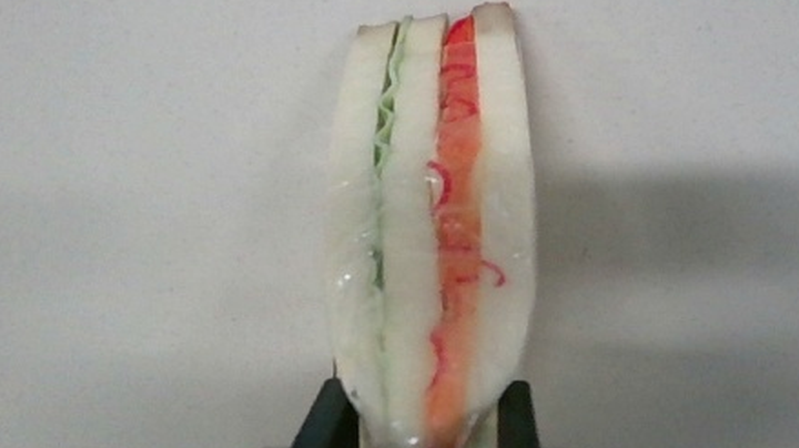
Measured left/right from the fingertips, the sandwich at (432, 274) sits 1 mm to the right.
For a straight-on approach to the tray at (770, 17), shift the end effector 96 mm to the right and 94 mm up.
In the gripper's frame, the sandwich at (432, 274)'s up/down displacement from the approach line is 35 mm up.
